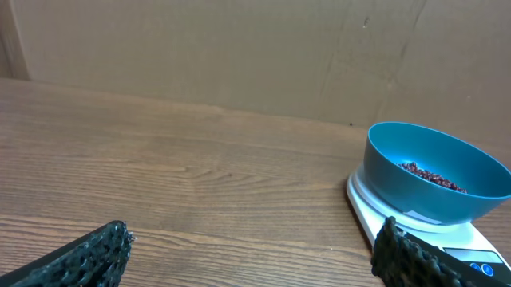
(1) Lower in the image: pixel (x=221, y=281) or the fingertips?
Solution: pixel (x=221, y=281)
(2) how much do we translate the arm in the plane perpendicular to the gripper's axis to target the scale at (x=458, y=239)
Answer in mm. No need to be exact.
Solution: right 246 and down 169
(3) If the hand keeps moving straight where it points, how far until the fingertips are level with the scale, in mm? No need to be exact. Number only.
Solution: 159
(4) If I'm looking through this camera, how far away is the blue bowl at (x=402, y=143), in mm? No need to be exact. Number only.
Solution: 405
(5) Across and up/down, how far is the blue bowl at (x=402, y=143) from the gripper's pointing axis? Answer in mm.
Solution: right 229 and down 104
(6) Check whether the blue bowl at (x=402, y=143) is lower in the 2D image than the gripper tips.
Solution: no
